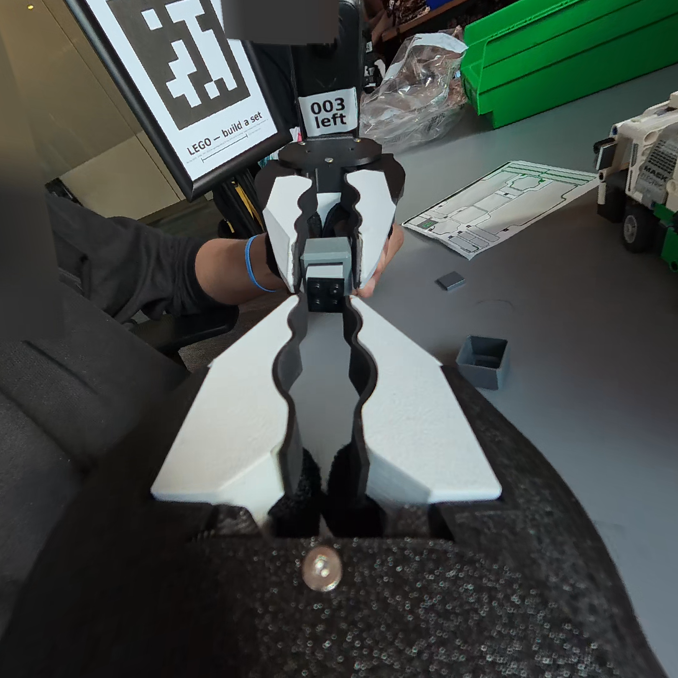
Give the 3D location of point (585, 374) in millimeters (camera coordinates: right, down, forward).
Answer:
(131, 19, 184)

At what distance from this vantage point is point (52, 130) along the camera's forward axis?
1.66 metres

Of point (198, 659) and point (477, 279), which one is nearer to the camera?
point (198, 659)

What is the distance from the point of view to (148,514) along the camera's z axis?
0.195 feet

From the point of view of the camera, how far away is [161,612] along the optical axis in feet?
0.15

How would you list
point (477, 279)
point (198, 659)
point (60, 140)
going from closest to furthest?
point (198, 659) < point (477, 279) < point (60, 140)

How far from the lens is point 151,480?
0.213ft

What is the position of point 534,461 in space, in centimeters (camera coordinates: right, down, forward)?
(4.0, 2.5, 7.1)

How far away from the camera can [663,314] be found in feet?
0.63

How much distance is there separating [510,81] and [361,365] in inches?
19.63

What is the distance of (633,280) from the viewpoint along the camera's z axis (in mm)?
215

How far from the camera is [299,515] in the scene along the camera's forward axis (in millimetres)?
182

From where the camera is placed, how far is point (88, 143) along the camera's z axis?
1.81 meters

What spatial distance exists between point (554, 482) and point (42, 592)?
88 millimetres

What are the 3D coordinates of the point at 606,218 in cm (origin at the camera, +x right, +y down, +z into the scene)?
(19.1, -8.6, 24.7)

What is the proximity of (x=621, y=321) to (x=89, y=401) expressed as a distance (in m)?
0.40

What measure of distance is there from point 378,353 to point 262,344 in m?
0.04

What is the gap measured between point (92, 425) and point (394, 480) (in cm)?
31.6

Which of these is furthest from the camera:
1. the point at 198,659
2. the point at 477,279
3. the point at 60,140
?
the point at 60,140

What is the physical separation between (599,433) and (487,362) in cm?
6.3

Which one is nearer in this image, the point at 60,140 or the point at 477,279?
the point at 477,279

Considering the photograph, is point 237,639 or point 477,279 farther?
point 477,279

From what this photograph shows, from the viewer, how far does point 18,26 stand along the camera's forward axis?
1.53 meters
